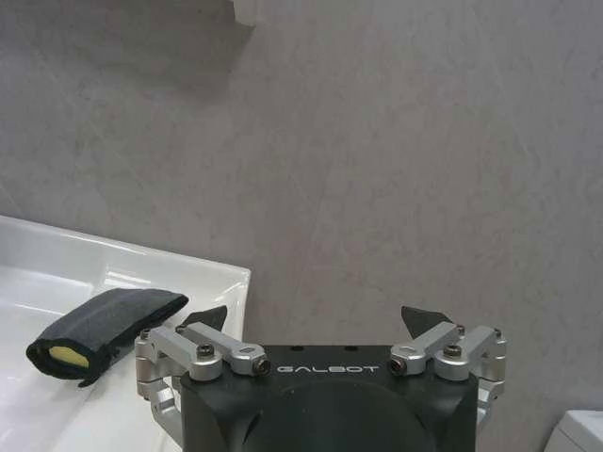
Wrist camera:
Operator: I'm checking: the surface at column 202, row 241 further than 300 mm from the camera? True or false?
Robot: True.
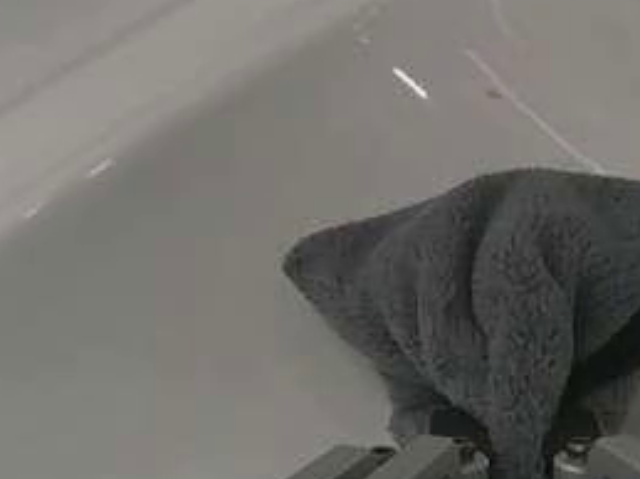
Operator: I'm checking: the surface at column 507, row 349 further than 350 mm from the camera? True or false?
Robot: False.
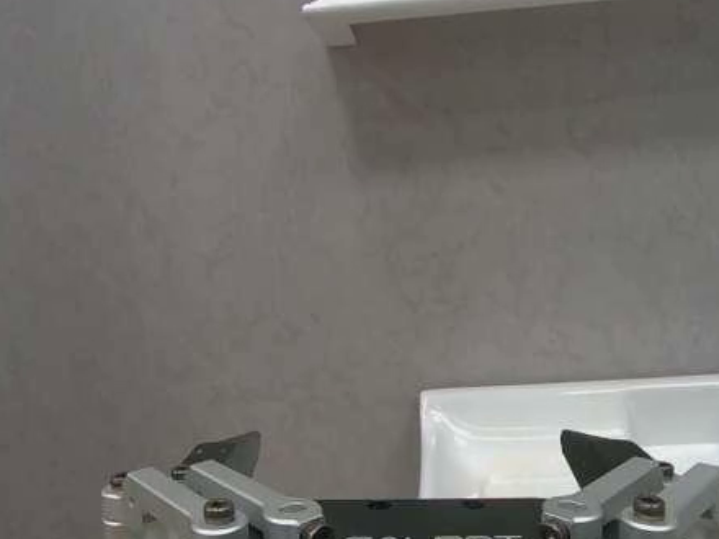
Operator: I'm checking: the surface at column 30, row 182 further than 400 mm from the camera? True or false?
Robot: True.
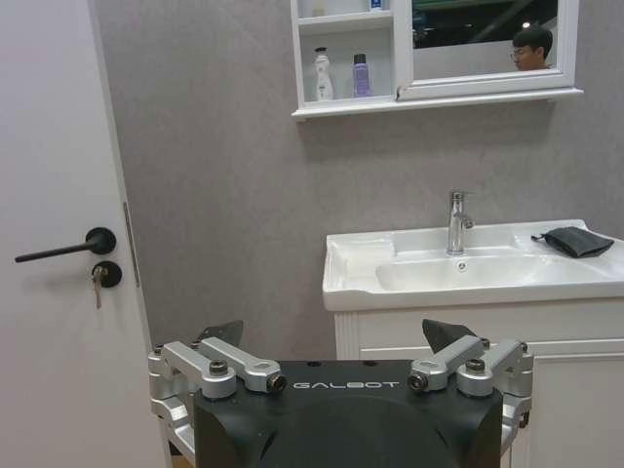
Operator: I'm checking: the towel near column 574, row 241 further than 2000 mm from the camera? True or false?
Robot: False.
